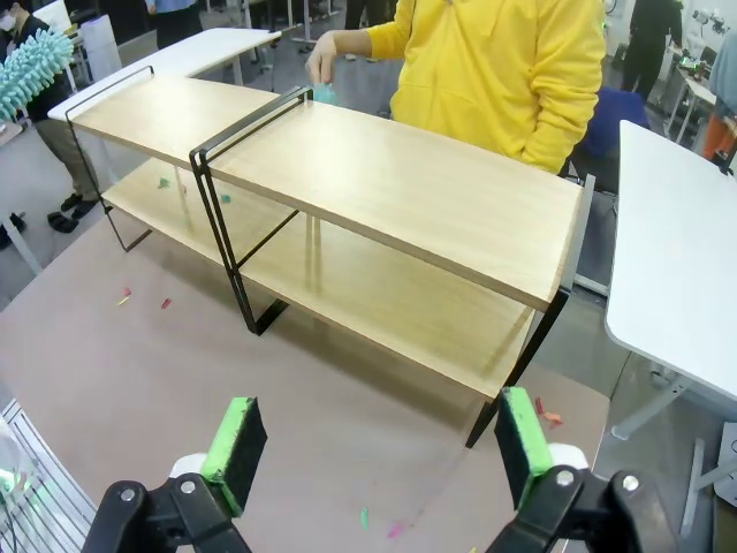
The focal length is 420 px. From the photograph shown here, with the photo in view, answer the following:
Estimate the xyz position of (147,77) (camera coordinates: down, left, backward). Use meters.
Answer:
(-0.412, 0.441, -0.676)

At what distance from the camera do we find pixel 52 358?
2.114 ft

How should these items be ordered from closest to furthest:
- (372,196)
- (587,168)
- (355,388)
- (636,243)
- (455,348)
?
(372,196), (455,348), (355,388), (636,243), (587,168)

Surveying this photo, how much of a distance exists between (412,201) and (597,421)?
0.49m

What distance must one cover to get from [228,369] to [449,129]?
58.0 centimetres

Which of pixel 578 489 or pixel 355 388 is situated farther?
pixel 355 388

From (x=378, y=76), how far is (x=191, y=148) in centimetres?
335.1

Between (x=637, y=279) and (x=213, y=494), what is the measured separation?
0.93 metres

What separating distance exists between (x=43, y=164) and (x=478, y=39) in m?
3.45

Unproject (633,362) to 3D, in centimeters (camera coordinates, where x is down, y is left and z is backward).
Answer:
(31.3, -106.8, -142.5)

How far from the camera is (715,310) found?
0.72 meters

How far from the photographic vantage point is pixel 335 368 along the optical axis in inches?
26.28

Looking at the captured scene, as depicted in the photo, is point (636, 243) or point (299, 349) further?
point (636, 243)

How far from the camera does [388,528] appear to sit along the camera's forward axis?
50.1cm

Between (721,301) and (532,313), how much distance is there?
0.65m

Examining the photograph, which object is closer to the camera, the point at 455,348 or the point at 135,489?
the point at 135,489

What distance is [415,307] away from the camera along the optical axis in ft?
1.80

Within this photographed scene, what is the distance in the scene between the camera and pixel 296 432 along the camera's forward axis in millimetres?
593

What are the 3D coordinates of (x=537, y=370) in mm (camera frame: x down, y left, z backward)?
(146, -287, -662)

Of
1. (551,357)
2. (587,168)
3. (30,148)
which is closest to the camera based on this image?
(551,357)

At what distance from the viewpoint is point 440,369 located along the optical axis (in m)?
0.49

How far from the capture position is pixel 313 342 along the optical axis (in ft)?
2.29

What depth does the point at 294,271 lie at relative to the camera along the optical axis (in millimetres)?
587
